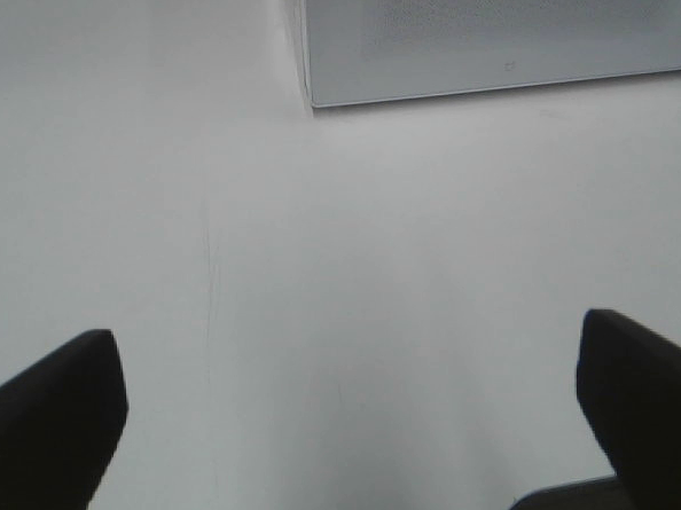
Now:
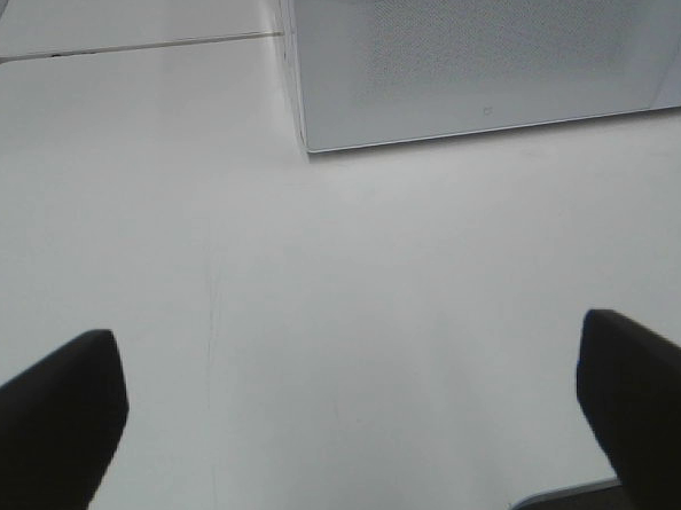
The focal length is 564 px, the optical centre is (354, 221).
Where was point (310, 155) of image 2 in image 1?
[314, 109]
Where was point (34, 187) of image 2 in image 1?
[16, 134]
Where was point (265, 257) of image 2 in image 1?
[264, 223]
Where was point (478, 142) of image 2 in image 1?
[495, 99]
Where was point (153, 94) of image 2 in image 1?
[142, 29]
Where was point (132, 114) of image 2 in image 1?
[120, 52]
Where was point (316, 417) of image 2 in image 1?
[317, 400]
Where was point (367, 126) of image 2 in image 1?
[377, 80]
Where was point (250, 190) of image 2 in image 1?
[249, 147]
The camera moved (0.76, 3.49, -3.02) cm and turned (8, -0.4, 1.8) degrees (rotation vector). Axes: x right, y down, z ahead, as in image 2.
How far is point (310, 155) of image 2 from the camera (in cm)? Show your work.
In image 1: (314, 109)
Lens distortion: small
With the camera's turn undone = (314, 109) rotated by (-8, 0.4, -1.8) degrees = (316, 190)
Parallax in y = 190 - 155 = 35 px
Pixels from centre = 190 - 221 = -31 px
Depth = (focal length · move down - pixels from centre · move ahead) / parallax = (564 · 3.49 - (-31) · (-3.02)) / 35 = (1968.36 - 93.62) / 35 = 1874.74 / 35 = 53.6 cm
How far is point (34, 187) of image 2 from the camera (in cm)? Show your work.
In image 1: (16, 134)
Lens distortion: small
With the camera's turn undone = (16, 134) rotated by (-8, 0.4, -1.8) degrees = (23, 224)
Parallax in y = 224 - 187 = 37 px
Pixels from centre = 224 - 221 = 3 px
Depth = (focal length · move down - pixels from centre · move ahead) / parallax = (564 · 3.49 - 3 · (-3.02)) / 37 = (1968.36 - (-9.06)) / 37 = 1977.42 / 37 = 53.4 cm
